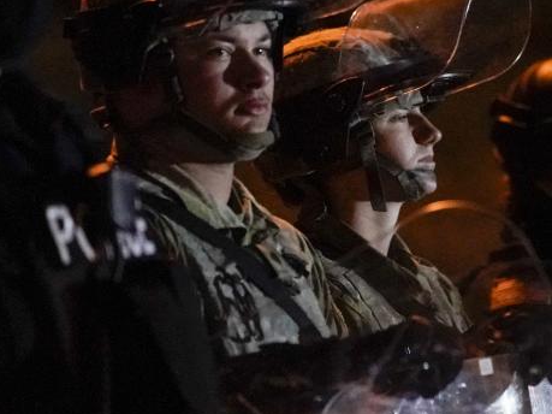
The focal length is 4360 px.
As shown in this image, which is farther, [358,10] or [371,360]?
[358,10]

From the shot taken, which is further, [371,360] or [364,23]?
[364,23]

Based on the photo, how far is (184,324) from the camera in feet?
22.2

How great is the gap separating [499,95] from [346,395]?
173 inches

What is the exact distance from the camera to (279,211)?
10.2 m

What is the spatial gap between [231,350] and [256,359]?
0.41 feet

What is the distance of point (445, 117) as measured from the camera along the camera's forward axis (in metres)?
11.8

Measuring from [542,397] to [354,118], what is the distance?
40.8 inches

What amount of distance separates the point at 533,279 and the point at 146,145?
833mm

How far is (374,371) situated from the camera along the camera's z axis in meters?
7.86

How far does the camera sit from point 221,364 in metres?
7.85

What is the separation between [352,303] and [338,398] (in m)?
1.22

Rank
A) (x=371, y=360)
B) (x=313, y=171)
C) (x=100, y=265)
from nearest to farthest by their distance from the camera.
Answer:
(x=100, y=265)
(x=371, y=360)
(x=313, y=171)

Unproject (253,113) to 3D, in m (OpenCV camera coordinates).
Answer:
(-0.05, -0.18, 8.60)

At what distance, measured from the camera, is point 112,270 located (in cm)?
669

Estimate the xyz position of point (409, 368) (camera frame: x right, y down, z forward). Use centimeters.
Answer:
(24, 29, 787)

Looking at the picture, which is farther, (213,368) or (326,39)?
(326,39)

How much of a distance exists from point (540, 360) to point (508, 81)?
4.12 m

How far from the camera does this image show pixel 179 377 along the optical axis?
6.67 meters

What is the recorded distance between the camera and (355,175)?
982 cm

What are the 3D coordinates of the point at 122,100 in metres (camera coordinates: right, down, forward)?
(-0.31, -0.21, 8.77)

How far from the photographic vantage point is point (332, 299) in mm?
8977

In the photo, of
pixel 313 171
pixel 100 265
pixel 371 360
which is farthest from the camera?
pixel 313 171
